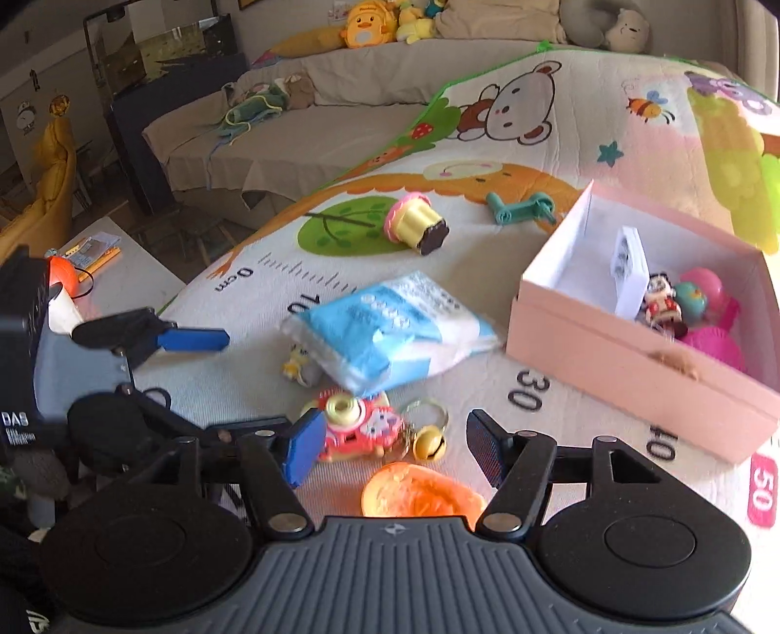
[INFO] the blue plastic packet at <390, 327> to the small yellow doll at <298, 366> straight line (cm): 7
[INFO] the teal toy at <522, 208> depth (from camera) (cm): 36
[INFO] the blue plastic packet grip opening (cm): 7
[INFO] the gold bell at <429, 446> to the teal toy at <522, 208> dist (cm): 29
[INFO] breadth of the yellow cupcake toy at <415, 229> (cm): 6
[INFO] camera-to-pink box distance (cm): 17
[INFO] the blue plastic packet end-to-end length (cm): 13
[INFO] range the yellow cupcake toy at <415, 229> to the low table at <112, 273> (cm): 81
